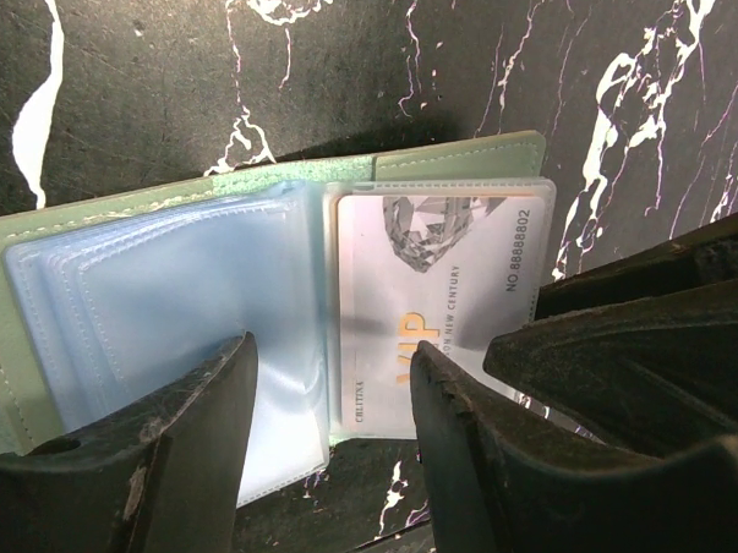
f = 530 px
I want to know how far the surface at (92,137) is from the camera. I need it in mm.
about 110 millimetres
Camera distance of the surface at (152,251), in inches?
about 5 inches
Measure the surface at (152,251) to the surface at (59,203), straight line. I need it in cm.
about 2 centimetres
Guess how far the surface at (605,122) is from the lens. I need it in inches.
about 8 inches
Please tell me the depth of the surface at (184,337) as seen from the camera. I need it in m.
about 0.14 metres
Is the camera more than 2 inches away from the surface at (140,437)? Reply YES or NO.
YES
